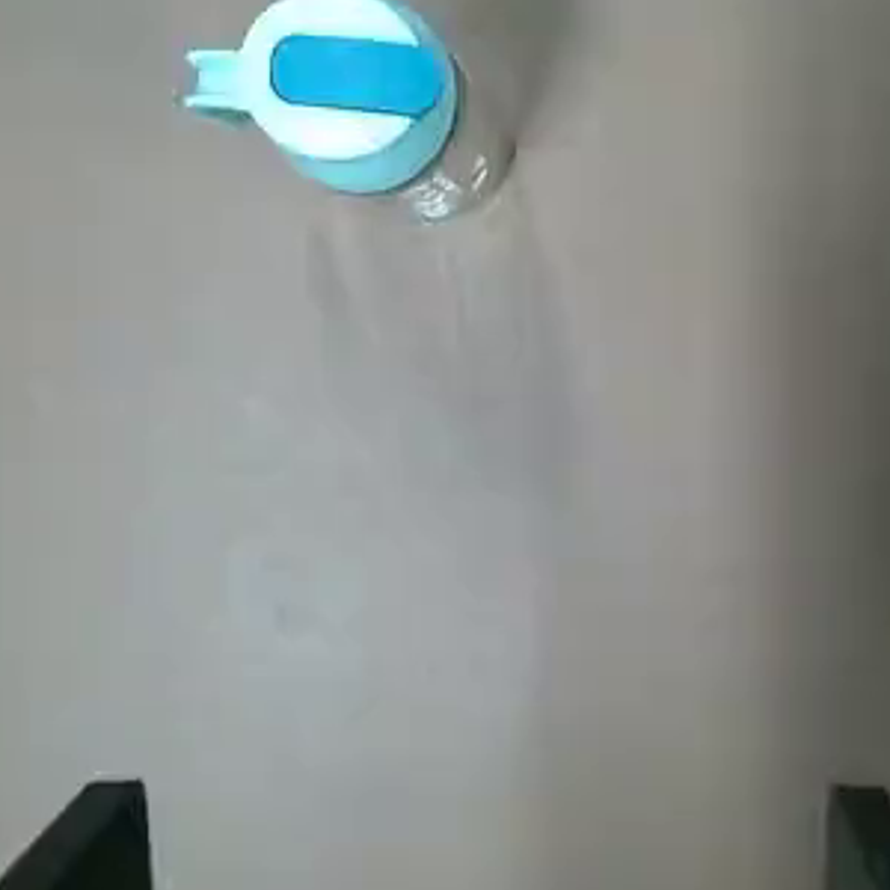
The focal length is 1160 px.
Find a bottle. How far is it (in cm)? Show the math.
Pixel: (345, 75)
Edge pixels: (311, 176), (405, 10)
Apparent size = sqrt((405 - 311)^2 + (176 - 10)^2) = 191 px
Real size: about 6.2 cm
Distance from the camera = focal length * real size / apparent size = 1160 * 6.2 / 191 = 37.7 cm
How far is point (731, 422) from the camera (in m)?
0.57
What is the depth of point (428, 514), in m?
0.58
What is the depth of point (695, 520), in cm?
57.7
